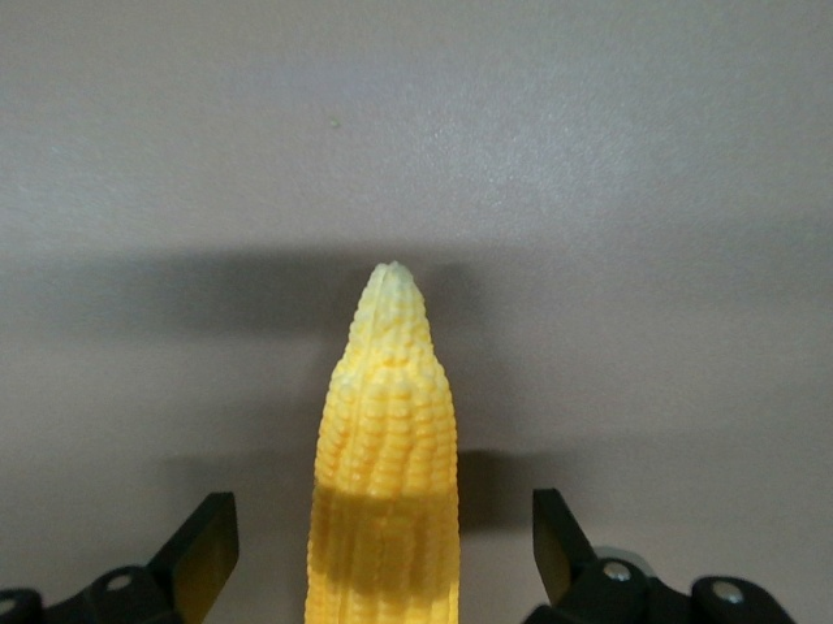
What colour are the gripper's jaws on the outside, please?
Mostly black
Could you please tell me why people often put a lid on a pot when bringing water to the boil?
A lid keeps the heat in, so the water boils sooner.
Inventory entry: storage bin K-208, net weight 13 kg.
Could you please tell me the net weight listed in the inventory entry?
The listed net weight is 13 kg.
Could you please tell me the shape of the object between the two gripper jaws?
It is long and rounded, tapering to a blunt point at the top.
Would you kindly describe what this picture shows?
A yellow ear of corn rests on a plain grey surface between two dark gripper jaws, with shadows falling around it.
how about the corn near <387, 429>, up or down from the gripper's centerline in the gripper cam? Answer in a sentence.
For pointing at the corn near <387, 429>, the required shift in the wrist image is up.
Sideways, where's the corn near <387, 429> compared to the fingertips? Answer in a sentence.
I need to move sideways to line up with the corn near <387, 429>, and the move is 0.2 cm right.
